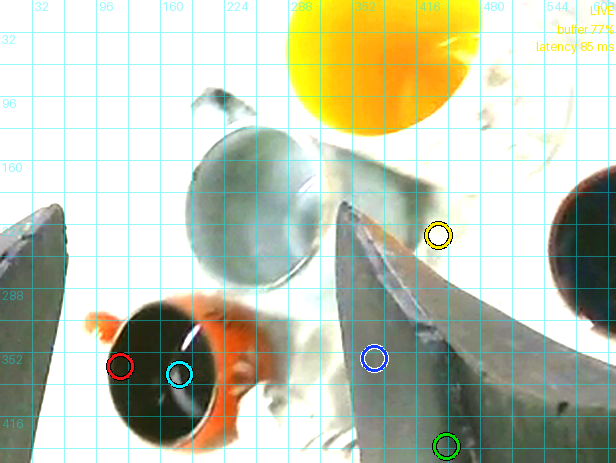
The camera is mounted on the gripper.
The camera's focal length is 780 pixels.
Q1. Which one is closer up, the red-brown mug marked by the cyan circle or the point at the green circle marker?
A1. point at the green circle marker

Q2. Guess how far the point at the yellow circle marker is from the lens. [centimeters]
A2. 39.8

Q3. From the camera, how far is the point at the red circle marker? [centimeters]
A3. 42.1

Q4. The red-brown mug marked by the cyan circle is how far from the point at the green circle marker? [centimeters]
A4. 38.5

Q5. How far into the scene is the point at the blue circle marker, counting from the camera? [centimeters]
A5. 11.0

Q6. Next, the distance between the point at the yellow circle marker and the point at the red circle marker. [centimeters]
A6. 18.0

